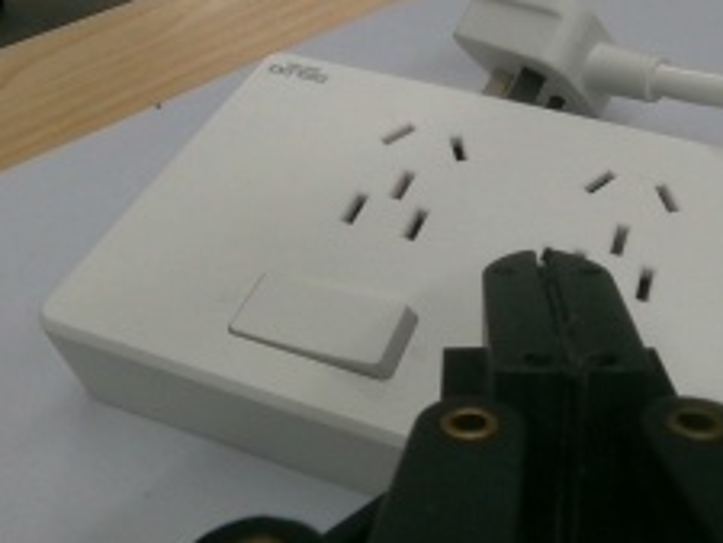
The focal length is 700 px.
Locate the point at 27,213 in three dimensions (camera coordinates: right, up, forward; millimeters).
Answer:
(-79, 14, 183)

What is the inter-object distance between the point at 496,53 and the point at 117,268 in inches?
3.86

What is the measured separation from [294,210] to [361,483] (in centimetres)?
5.3

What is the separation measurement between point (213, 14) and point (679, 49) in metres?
0.17

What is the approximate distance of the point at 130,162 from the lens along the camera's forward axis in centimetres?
19.1

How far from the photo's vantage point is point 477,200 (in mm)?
136

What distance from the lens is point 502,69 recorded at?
6.84 inches

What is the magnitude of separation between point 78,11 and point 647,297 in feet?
5.19

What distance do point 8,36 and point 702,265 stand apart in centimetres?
157.0

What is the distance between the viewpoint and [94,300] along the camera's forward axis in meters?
0.13

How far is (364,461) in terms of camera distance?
11.6 cm

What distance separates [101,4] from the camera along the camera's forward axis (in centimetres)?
149.0

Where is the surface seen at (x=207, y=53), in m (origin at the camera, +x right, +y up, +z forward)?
(-0.054, 0.078, 0.261)

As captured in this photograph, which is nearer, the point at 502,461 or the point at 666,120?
the point at 502,461

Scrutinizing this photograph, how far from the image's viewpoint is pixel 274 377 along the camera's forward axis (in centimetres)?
11.5

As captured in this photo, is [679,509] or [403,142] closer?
[679,509]

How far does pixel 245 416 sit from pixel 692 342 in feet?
0.25

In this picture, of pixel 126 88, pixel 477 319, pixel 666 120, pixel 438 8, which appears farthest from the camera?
pixel 126 88

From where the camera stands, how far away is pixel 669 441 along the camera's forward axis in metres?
0.07

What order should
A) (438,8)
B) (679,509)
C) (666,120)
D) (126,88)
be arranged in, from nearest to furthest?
(679,509), (666,120), (438,8), (126,88)

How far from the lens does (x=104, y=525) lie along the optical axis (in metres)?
0.13

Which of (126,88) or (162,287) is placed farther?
(126,88)

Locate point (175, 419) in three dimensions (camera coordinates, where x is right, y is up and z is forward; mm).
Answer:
(-34, -28, 136)
